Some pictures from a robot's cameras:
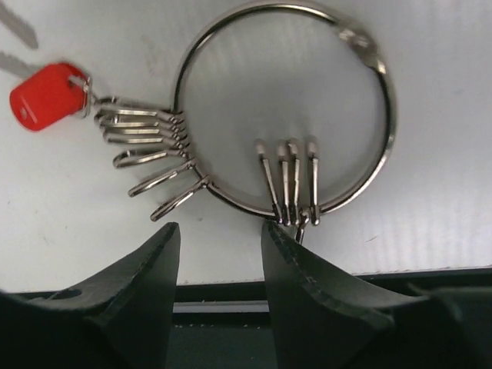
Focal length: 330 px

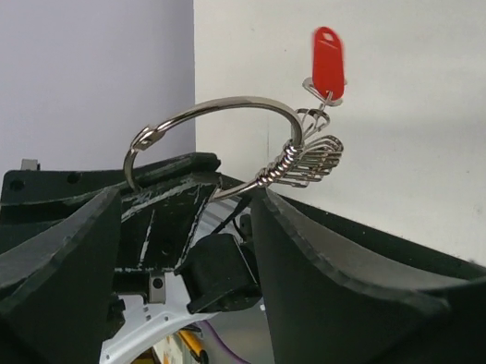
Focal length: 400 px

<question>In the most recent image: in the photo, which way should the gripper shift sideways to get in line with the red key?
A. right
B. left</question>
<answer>A</answer>
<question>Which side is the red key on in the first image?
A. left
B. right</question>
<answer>A</answer>
